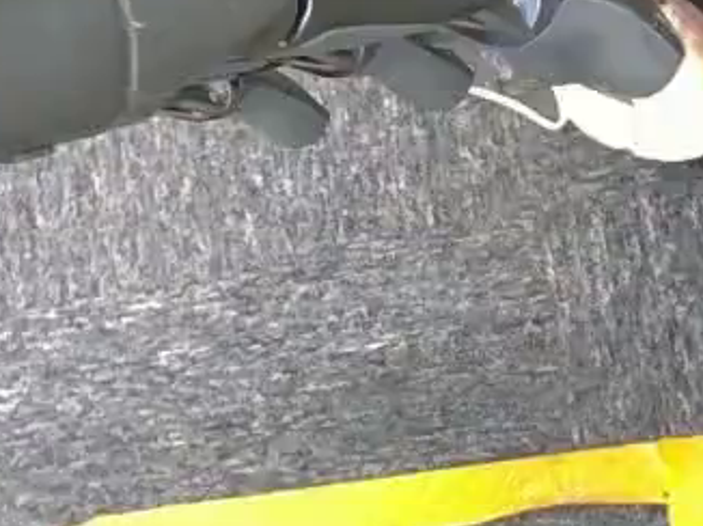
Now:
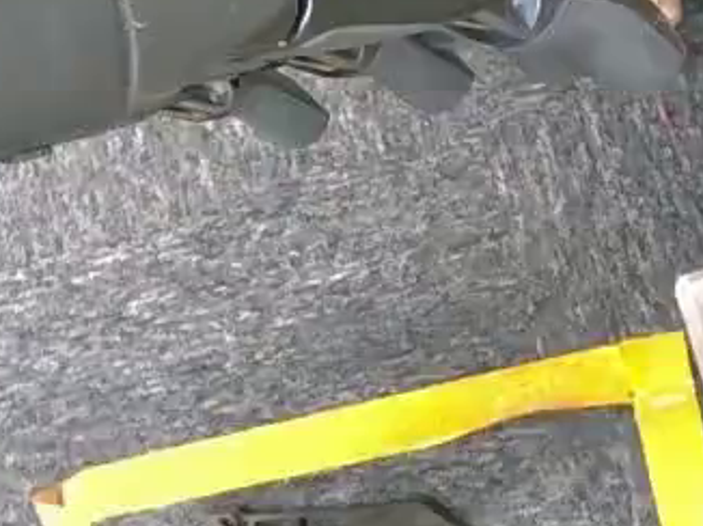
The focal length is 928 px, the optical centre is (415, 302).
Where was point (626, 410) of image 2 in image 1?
[660, 511]
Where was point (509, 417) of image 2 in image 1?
[539, 506]
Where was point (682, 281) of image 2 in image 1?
out of view
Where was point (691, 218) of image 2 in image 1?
out of view
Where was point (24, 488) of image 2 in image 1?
out of view
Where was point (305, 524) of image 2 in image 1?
out of view
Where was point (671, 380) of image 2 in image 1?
out of view
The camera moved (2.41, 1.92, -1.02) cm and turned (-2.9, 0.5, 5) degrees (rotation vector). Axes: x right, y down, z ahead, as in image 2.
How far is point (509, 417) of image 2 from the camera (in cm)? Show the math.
Match in image 1: (539, 506)
Lens distortion: small
With the camera's turn undone = (539, 506) rotated by (2.9, -0.5, -5) degrees = (545, 446)
Disparity in x = 545 - 509 = 36 px
Pixels from centre = 545 - 415 = 130 px
Depth = (focal length * move right - pixels from centre * move ahead) / disparity = (928 * 2.41 - 130 * (-1.02)) / 36 = (2236.48 - (-132.6)) / 36 = 2369.08 / 36 = 65.8 cm
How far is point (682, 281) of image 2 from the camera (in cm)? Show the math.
Match in image 1: out of view, so can't triangulate
Depth by eye: about 62.2 cm
